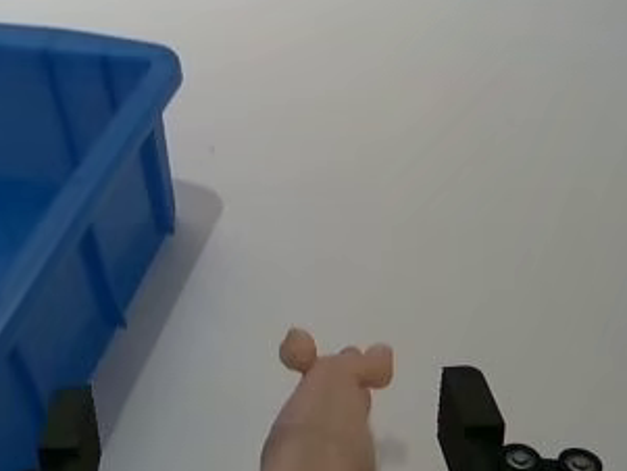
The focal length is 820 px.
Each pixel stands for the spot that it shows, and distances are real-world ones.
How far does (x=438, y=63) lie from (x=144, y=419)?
217mm

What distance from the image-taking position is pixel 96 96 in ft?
0.959

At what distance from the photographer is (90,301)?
0.839 ft

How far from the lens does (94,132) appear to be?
0.998ft

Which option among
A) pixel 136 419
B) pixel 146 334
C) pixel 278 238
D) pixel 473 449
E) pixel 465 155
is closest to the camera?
pixel 473 449

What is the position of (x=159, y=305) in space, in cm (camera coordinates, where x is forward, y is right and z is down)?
(29.2, -5.5, 2.5)

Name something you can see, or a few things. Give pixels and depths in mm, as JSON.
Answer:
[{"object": "pig", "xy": [321, 467], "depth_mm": 200}]

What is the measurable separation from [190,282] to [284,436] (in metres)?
0.103

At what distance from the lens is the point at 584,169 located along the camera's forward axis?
0.336m

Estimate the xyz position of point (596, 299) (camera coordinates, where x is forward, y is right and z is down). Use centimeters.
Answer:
(29.2, 9.7, 2.1)

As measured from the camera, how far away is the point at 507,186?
33.1 cm

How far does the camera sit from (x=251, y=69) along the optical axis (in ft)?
1.268

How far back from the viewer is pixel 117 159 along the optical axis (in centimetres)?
24.2

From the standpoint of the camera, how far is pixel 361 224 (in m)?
0.319

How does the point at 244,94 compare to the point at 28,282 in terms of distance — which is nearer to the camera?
the point at 28,282

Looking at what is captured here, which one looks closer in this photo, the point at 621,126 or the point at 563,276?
the point at 563,276

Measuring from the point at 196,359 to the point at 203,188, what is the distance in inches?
3.28

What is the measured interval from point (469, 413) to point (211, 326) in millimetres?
135
